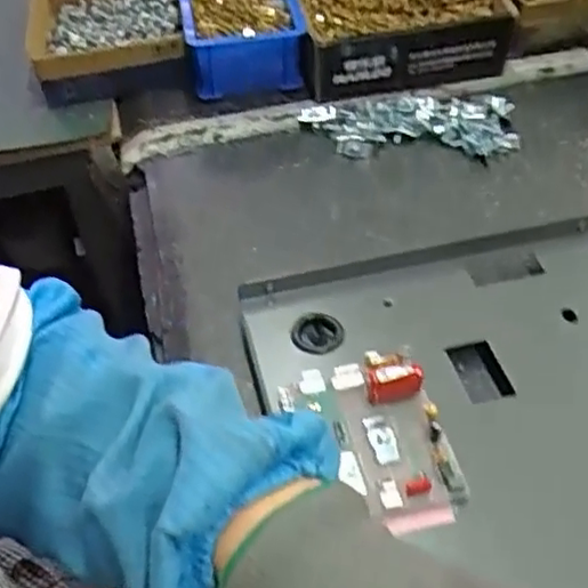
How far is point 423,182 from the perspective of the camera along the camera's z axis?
20.14 inches

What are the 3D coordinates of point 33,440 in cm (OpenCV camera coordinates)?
(-10.4, 5.8, 28.7)

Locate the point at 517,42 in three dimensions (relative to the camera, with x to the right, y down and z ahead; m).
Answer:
(0.165, -0.185, 0.554)

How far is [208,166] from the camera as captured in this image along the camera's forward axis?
560 mm

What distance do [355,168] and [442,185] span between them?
0.066 meters

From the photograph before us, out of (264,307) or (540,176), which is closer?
(264,307)

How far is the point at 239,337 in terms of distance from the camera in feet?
1.388

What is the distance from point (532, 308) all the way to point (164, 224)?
0.235 m

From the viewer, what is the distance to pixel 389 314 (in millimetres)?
417

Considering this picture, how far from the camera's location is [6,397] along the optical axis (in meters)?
0.298

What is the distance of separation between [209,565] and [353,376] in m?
0.151

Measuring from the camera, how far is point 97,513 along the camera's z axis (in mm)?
251

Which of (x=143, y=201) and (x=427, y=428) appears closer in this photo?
(x=427, y=428)

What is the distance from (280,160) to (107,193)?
148 millimetres

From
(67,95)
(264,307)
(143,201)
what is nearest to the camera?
(264,307)

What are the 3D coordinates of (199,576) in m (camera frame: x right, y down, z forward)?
(-0.032, 0.096, 0.246)

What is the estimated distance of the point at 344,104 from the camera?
570 mm

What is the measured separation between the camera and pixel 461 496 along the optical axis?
1.094ft

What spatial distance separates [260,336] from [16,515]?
0.162 meters

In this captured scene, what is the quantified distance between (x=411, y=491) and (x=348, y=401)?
5.9 cm

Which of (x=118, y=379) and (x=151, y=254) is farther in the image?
(x=151, y=254)

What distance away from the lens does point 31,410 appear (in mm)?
299

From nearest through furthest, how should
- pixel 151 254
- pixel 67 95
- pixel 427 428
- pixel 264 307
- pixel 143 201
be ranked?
1. pixel 427 428
2. pixel 264 307
3. pixel 151 254
4. pixel 143 201
5. pixel 67 95
